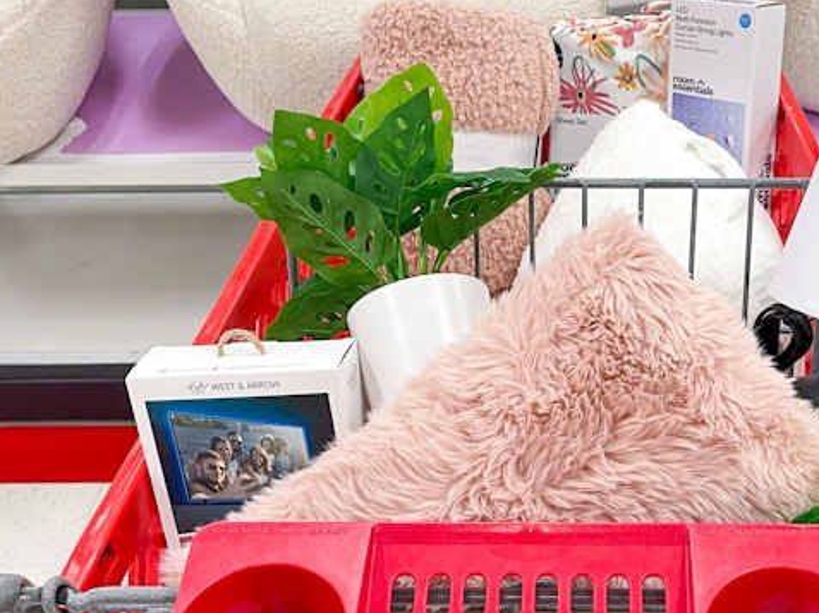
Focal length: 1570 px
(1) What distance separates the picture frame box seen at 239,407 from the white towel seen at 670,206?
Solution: around 0.48 m
